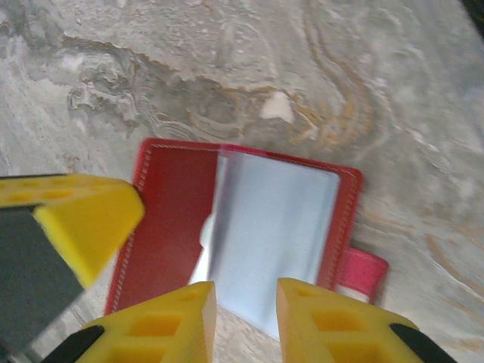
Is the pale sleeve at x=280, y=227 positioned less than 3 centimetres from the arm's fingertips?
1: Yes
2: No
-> 2
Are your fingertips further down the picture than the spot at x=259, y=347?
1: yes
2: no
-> 2
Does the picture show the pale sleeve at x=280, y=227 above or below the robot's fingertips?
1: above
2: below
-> 1
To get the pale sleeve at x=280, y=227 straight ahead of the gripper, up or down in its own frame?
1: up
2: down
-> 2
